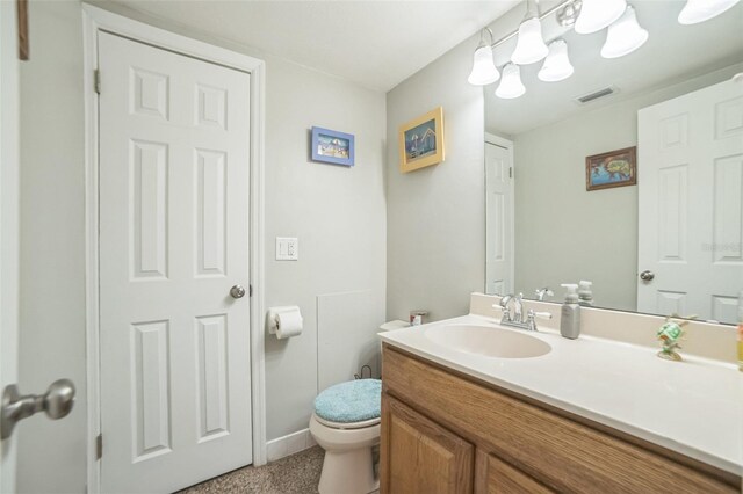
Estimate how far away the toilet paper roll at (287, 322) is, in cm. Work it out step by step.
Edges: (267, 322), (303, 322)
Actual size ≈ 19.3 cm
Apparent size = 303 - 267 = 36 px
Focal length ≈ 290 px
Distance = focal length × actual size / apparent size = 290 × 19.3 / 36 = 155.5 cm
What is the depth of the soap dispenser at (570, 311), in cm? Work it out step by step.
Edges: (571, 283), (570, 339)
Actual size ≈ 19.7 cm
Apparent size = √((571 - 570)² + (339 - 283)²) = 56 px
Distance = focal length × actual size / apparent size = 290 × 19.7 / 56 = 102.0 cm
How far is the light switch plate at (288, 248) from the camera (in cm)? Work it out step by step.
Edges: (287, 236), (287, 260)
Actual size ≈ 13.8 cm
Apparent size = 260 - 236 = 24 px
Distance = focal length × actual size / apparent size = 290 × 13.8 / 24 = 166.8 cm
